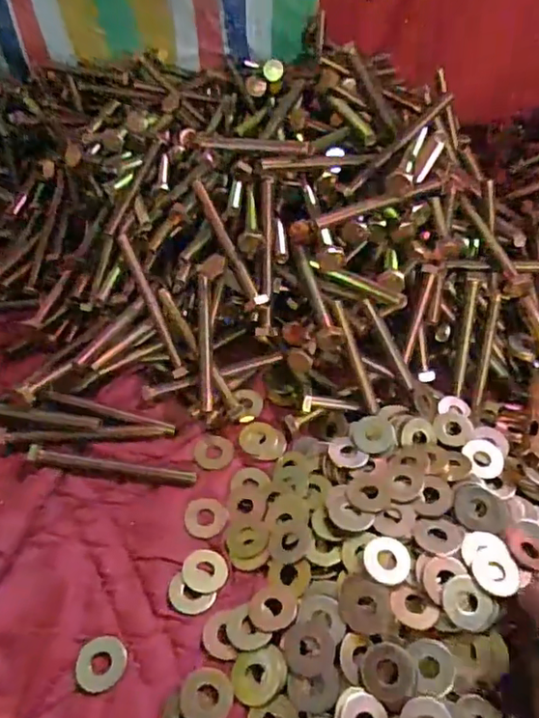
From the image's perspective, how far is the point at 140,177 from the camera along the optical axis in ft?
1.449

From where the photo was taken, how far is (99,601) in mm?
293

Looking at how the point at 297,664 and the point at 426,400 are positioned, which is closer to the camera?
the point at 297,664

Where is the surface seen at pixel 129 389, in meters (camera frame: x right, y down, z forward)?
(-0.096, 0.021, 0.384)

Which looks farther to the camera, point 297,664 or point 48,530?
point 48,530

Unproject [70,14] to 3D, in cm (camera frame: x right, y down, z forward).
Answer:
(-19.5, -33.6, 54.6)

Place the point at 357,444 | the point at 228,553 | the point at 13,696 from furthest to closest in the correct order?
the point at 357,444 > the point at 228,553 > the point at 13,696

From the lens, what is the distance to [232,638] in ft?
0.922

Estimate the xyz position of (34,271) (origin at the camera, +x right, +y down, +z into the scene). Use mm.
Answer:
(-193, -72, 458)

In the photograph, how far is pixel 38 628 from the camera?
0.282 m

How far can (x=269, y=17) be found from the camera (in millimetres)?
506

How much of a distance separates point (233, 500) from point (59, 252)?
0.261 meters

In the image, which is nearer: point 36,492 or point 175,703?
point 175,703

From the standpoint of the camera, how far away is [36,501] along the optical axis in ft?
1.077

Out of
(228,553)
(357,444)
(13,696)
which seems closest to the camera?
(13,696)

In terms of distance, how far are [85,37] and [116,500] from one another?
0.473 meters

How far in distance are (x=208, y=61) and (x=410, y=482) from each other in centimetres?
45.5

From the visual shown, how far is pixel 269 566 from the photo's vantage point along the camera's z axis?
30.6 centimetres

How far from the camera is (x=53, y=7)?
1.792ft

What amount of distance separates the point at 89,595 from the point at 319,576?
4.78 inches

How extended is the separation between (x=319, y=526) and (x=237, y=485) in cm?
6.0

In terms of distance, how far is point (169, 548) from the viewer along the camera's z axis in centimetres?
31.3

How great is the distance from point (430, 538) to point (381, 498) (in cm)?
3.3
